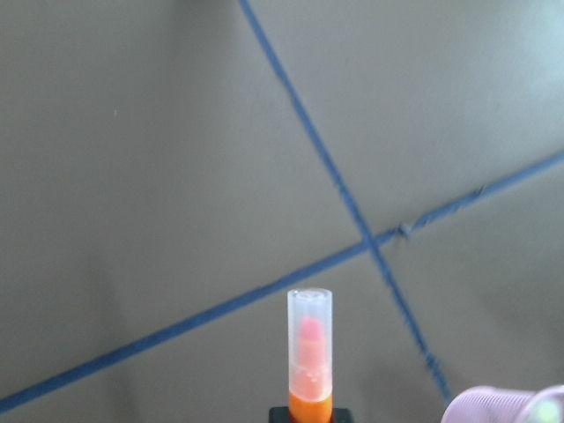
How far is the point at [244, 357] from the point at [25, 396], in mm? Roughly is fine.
169mm.
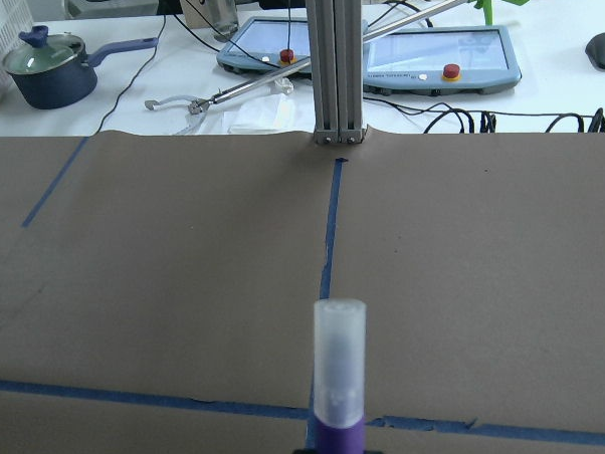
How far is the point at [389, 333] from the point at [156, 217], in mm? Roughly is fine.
324mm.
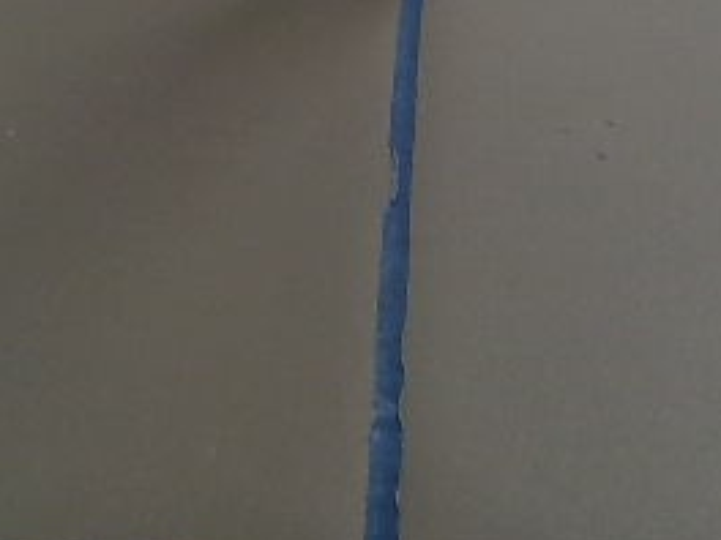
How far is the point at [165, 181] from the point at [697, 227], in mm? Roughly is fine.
199mm.
